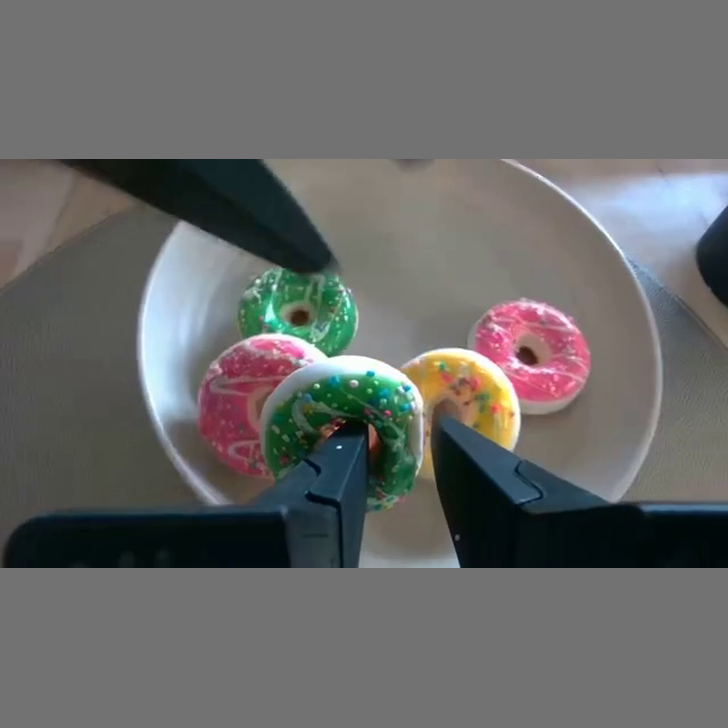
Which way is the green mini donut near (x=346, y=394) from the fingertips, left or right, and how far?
0.6 inches to the left
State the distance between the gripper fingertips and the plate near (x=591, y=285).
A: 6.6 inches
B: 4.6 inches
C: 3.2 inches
B
